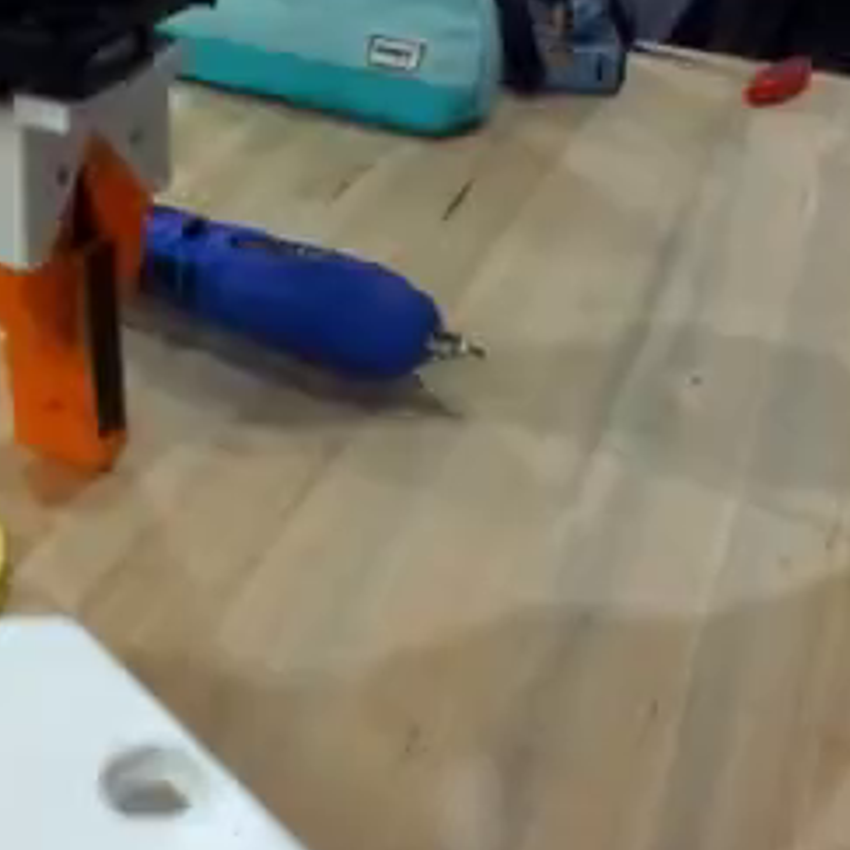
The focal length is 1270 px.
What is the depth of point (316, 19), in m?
0.759
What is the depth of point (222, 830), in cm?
12.6
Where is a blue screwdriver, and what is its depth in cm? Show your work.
Position in the image: (302, 299)
Edge pixels: (292, 355), (328, 248)
Size in pixels = √((328 − 292)² + (355 − 248)²) = 113 px
True size ≈ 4.6 cm
Depth = focal length × true size ÷ size in pixels = 1270 × 4.6 ÷ 113 = 51.7 cm
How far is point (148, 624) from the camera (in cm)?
40.7
